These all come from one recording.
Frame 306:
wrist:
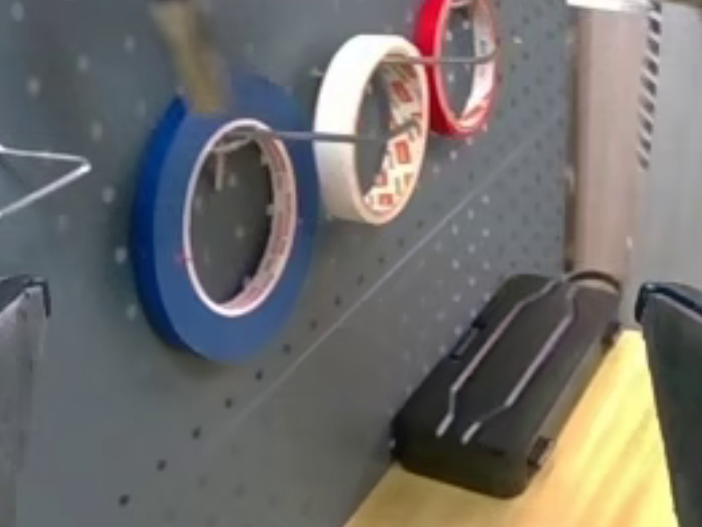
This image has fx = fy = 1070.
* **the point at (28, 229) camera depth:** 0.345 meters
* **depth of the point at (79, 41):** 0.352 meters
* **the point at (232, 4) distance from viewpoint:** 0.424 meters
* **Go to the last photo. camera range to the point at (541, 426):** 0.613 meters
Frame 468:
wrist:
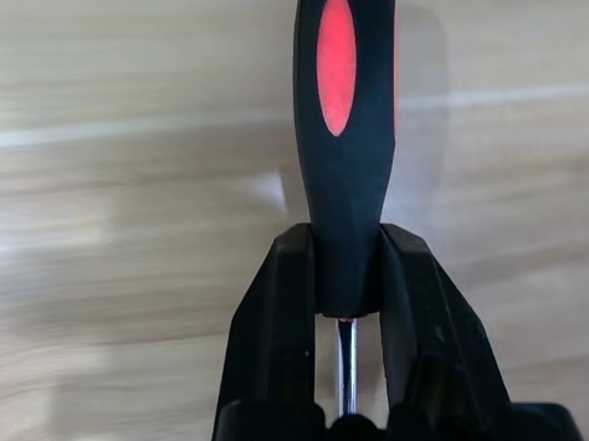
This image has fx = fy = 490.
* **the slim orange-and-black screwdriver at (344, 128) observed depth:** 0.109 meters
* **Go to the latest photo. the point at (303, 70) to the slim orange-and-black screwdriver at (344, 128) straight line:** 0.016 meters
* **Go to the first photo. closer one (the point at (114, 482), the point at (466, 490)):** The point at (114, 482)
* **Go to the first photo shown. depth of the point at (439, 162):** 0.615 meters
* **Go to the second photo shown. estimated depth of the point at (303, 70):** 0.110 meters
